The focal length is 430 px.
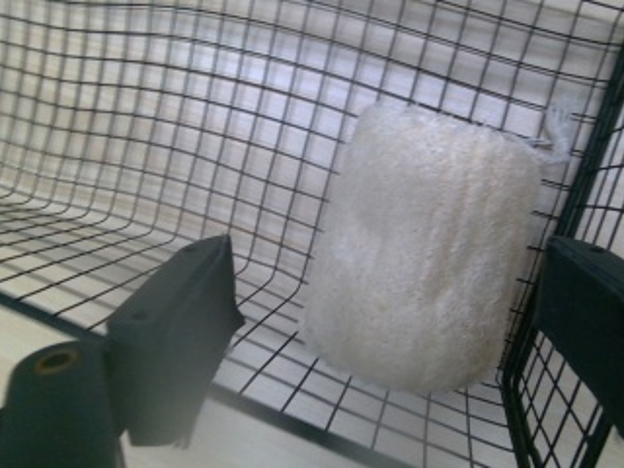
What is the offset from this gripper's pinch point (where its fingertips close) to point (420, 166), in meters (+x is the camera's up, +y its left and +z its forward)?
(0.025, -0.011, 0.001)

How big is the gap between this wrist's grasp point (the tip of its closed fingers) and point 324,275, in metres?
0.025

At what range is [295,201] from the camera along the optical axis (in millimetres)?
190

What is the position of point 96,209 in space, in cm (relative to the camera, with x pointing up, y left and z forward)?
(1.3, 11.0, 22.8)

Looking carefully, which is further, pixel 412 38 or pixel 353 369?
pixel 412 38

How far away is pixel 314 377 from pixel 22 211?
0.608 feet

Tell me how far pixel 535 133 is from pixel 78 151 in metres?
0.218

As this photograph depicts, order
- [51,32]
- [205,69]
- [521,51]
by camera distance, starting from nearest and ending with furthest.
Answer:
[521,51] < [205,69] < [51,32]

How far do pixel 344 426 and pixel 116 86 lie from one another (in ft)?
0.645

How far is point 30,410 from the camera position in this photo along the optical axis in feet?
0.178

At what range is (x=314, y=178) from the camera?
0.186 metres

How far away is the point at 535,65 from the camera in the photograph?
15.1 cm

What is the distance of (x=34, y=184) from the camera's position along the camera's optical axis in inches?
9.47

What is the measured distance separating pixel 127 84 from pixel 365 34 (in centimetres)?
12.0

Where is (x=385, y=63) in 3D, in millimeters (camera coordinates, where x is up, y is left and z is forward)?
(69, -30, 170)

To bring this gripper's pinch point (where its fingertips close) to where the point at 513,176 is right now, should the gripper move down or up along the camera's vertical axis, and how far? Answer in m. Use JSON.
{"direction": "up", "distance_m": 0.022}

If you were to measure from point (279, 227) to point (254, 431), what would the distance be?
0.101 metres

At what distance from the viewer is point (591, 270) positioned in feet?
0.244

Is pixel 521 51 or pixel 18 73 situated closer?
pixel 521 51

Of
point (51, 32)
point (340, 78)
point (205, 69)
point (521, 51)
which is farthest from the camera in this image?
point (51, 32)

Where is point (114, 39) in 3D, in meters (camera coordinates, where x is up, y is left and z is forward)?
(0.095, 0.096, 0.215)

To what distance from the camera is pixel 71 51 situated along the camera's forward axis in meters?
0.225

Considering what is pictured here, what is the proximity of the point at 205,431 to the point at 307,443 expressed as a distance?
0.055 m

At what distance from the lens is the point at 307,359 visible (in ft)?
0.641

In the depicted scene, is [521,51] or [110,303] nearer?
[521,51]

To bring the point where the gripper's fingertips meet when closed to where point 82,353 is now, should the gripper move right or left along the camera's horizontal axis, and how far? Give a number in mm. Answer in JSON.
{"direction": "left", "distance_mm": 52}

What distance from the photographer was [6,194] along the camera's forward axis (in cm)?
24.9
